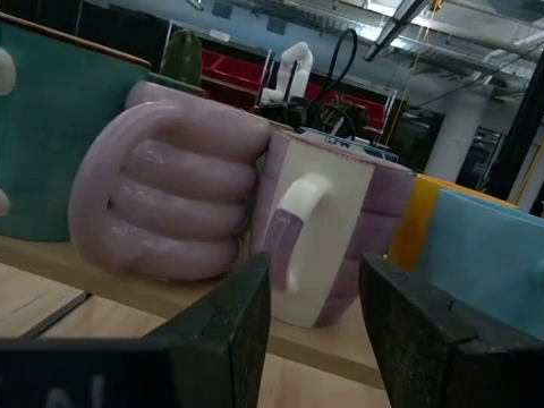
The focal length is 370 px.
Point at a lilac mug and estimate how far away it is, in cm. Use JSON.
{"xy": [334, 192], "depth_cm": 17.9}
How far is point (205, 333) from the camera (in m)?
0.061
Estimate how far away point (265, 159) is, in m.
0.212
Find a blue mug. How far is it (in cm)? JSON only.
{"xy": [508, 260], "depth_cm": 18.7}
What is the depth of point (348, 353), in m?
0.203
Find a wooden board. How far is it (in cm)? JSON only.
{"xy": [332, 349], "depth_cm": 20.1}
